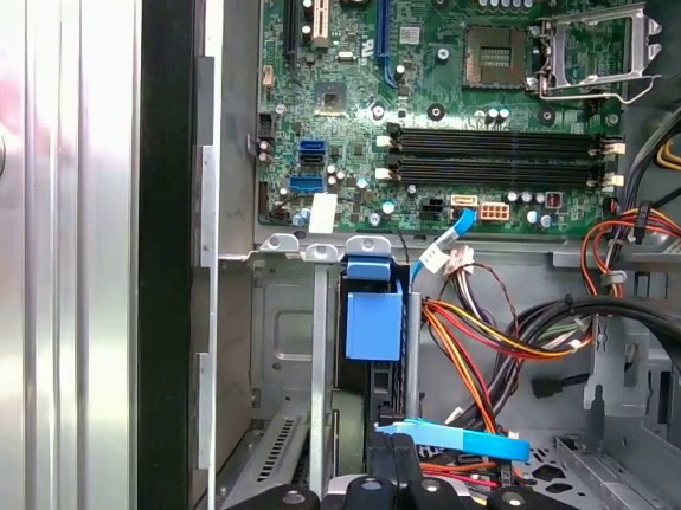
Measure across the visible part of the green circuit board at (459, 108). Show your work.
Real size: about 24.7 cm
Opposite edges: (258, 108), (620, 108)
Size in the image = 620 - 258 = 362 px
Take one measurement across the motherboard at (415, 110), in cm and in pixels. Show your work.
Real size: about 24.8 cm
Opposite edges: (258, 110), (621, 110)
Size in the image = 621 - 258 = 363 px
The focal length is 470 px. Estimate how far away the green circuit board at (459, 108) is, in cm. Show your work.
Distance = focal length * real size / size in the image = 470 * 24.7 / 362 = 32.1 cm
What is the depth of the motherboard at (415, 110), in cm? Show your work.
Distance = focal length * real size / size in the image = 470 * 24.8 / 363 = 32.1 cm
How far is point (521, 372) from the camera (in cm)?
34.2
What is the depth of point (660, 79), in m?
0.289
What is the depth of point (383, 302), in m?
0.183
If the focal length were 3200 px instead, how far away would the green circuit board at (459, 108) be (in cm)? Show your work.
Distance = focal length * real size / size in the image = 3200 * 24.7 / 362 = 218.3 cm
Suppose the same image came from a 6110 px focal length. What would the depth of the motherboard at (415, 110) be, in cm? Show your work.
Distance = focal length * real size / size in the image = 6110 * 24.8 / 363 = 417.4 cm
